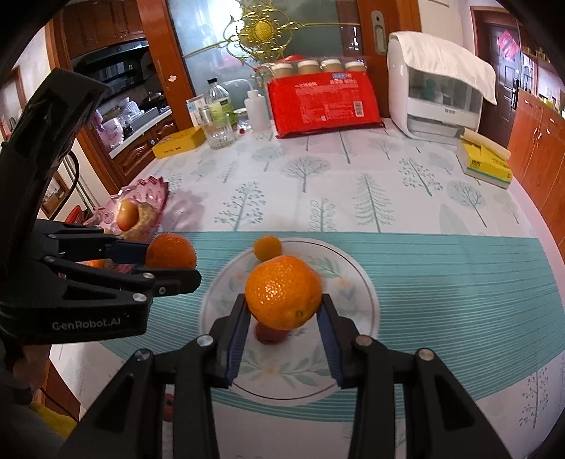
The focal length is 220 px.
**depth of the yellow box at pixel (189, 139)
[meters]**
0.563

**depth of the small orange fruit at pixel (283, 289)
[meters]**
0.099

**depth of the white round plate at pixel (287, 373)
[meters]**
0.181

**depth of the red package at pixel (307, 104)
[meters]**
0.441

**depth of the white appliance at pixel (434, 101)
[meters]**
0.333

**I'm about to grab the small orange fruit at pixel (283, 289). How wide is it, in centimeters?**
3.9

